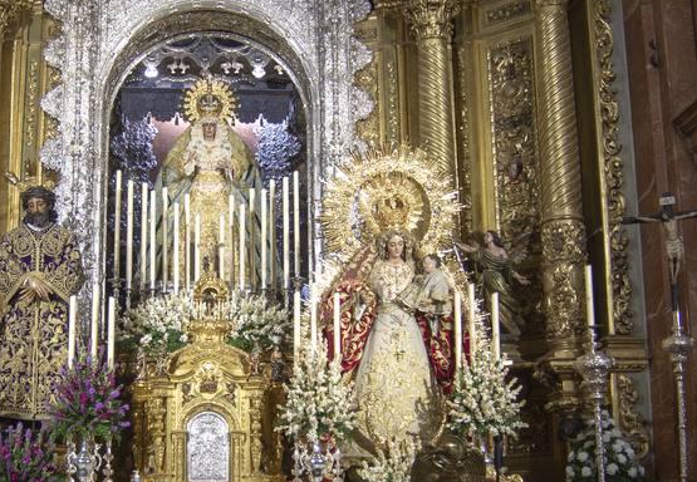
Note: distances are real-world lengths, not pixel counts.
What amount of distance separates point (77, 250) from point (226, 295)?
1271 mm

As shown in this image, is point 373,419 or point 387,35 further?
point 387,35

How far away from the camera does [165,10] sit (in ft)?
34.7

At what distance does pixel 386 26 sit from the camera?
1079 cm

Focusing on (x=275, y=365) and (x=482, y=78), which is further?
(x=482, y=78)

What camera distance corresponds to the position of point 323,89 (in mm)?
10453

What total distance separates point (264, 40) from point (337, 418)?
4.81 metres

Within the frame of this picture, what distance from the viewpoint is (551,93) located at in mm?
9859

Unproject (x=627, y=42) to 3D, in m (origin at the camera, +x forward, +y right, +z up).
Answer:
(9.85, 2.27, 1.63)

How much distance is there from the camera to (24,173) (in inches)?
387

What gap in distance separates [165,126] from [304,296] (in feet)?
8.01

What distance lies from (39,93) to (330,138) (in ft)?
8.80

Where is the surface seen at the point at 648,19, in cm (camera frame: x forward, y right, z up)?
(960, 237, 176)

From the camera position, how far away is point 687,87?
9328 mm

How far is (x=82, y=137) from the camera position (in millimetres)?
10003

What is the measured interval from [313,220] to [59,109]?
8.19 ft

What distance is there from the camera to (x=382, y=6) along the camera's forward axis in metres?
10.8

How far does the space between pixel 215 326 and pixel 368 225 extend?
60.2 inches

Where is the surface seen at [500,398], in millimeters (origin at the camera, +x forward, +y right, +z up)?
(7511, 977, -1031)

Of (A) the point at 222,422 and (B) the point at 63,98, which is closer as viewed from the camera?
(A) the point at 222,422

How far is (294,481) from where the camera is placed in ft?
23.7
